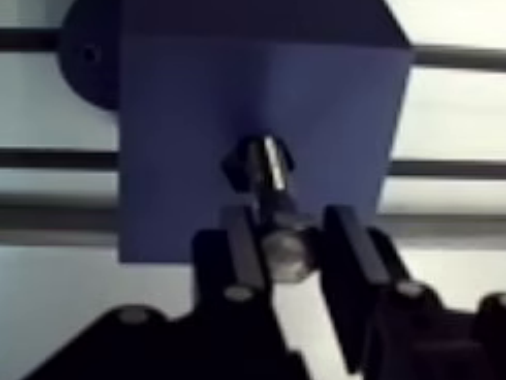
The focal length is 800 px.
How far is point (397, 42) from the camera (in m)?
0.20
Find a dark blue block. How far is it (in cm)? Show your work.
Position in the image: (267, 52)
Endpoints: (120, 102), (399, 102)
Apparent size = 399 - 120 = 279 px
Real size ~ 7.3 cm
Distance = focal length * real size / apparent size = 800 * 7.3 / 279 = 20.9 cm
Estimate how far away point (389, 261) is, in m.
0.15
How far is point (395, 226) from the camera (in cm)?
31.4
